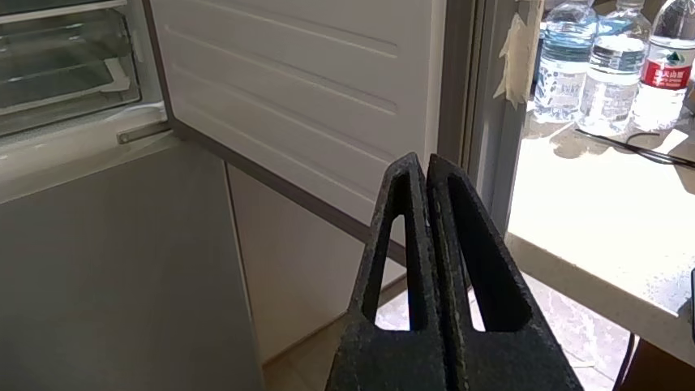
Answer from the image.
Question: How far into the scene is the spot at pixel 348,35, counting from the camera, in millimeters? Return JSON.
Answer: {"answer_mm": 432}

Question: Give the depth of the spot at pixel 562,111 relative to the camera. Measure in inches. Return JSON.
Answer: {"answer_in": 26}

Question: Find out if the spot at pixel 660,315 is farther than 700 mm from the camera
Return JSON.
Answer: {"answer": false}

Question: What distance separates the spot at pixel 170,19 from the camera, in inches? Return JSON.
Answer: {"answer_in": 26}

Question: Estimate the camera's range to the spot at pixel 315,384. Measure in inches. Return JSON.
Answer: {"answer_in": 48}

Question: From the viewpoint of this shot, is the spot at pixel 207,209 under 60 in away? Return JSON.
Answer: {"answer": true}

